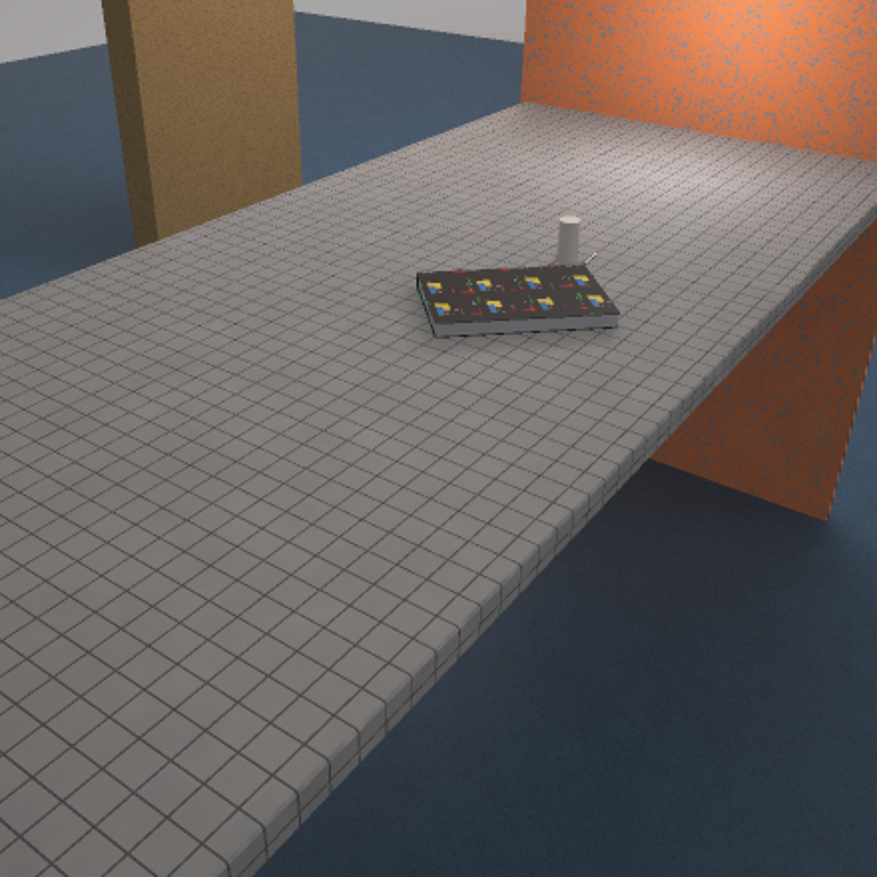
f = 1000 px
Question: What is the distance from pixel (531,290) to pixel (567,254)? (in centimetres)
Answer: 13.2 cm

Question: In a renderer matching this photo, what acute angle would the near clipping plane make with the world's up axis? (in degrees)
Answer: 32°

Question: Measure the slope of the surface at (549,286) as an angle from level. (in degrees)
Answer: 0°

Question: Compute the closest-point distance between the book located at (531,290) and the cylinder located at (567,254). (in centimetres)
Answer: 4.5 cm

